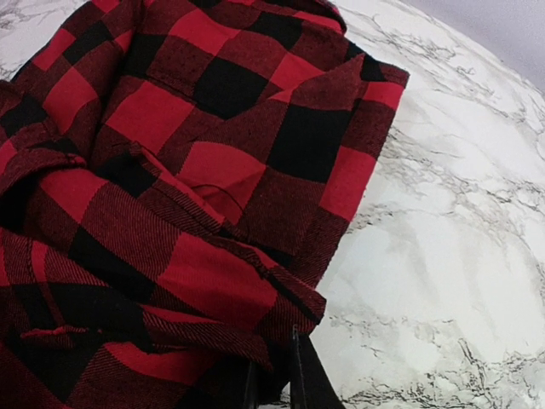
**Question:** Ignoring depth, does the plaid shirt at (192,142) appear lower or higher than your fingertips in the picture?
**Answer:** higher

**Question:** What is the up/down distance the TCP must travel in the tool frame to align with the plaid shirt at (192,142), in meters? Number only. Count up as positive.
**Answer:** 0.052

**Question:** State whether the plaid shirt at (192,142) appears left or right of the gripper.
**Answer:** left

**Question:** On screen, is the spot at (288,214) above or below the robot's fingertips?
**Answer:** above

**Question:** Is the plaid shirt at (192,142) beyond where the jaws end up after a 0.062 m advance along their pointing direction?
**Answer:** yes

